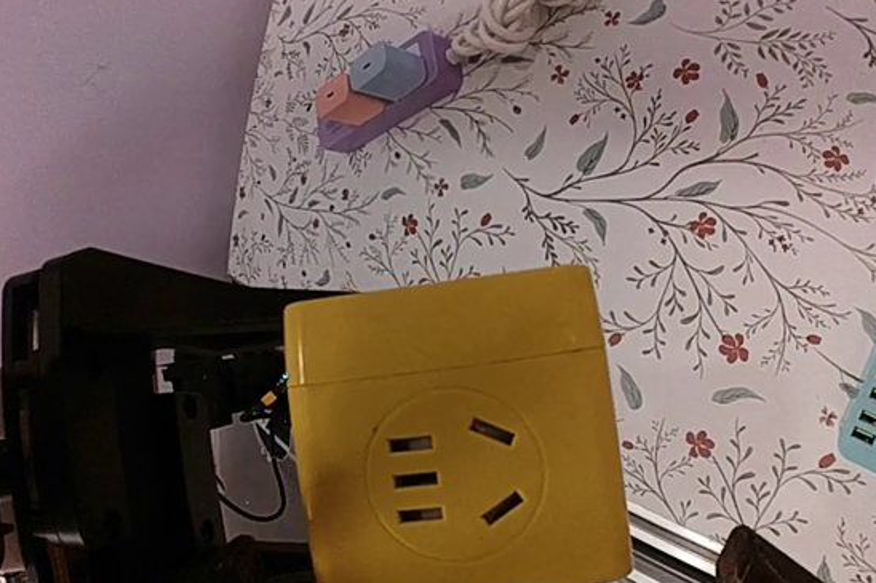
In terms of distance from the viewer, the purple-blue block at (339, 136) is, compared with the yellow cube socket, farther.
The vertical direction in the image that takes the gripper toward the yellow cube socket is up.
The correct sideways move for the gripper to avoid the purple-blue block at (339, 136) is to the right.
